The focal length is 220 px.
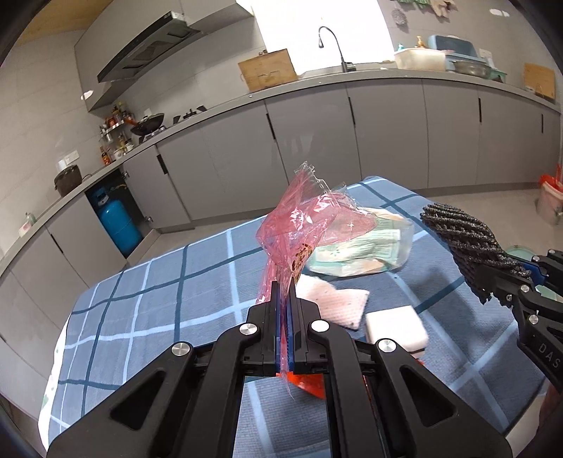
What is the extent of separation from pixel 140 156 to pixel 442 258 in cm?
172.2

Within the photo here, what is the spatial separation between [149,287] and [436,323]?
475 millimetres

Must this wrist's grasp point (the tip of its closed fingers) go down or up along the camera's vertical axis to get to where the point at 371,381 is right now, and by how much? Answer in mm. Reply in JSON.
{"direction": "down", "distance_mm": 20}

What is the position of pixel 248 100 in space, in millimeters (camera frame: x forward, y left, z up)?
(974, 155, 677)

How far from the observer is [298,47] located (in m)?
1.16

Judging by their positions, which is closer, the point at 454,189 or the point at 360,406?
the point at 360,406

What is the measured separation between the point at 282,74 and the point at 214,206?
1.03 meters

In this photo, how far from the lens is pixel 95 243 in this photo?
1.11m

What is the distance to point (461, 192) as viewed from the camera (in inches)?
39.78

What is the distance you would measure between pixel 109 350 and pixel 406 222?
0.51m

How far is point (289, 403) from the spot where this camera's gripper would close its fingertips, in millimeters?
135

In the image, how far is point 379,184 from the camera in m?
0.44

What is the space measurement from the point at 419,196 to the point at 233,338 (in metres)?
0.44

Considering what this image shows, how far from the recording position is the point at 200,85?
1.41 meters

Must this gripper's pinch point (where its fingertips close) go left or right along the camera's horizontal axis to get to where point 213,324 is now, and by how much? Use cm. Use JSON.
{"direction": "left", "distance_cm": 8.9}

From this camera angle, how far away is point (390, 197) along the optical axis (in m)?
0.39

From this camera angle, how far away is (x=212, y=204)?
1.44m

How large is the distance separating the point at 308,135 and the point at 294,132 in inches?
2.84

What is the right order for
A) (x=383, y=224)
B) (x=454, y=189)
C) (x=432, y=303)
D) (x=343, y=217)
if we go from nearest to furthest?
(x=343, y=217)
(x=432, y=303)
(x=383, y=224)
(x=454, y=189)

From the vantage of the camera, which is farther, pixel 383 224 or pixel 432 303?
pixel 383 224

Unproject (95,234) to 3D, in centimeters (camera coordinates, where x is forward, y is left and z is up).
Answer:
(111.6, 127.9, -2.0)

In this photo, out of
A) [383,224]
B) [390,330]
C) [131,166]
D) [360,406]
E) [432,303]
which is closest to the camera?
[360,406]

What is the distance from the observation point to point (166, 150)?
123.5cm

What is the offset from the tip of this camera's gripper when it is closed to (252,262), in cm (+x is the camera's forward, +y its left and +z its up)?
(21.5, 4.2, -1.4)

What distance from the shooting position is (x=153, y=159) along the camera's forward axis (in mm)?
1282

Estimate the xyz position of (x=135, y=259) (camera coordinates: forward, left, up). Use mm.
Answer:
(1506, 1188, -231)

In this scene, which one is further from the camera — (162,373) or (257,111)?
(257,111)
